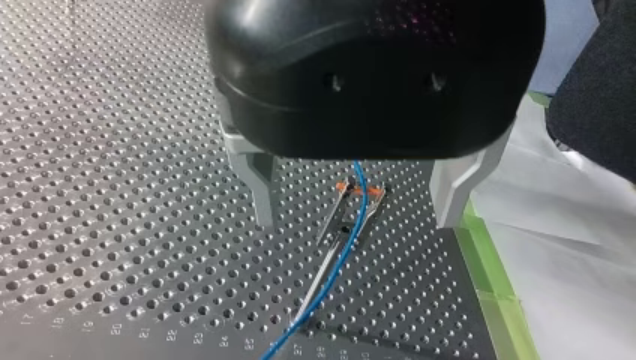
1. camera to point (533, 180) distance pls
28.3 inches
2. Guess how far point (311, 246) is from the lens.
18.1 inches
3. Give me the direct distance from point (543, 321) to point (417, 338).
6.3 inches
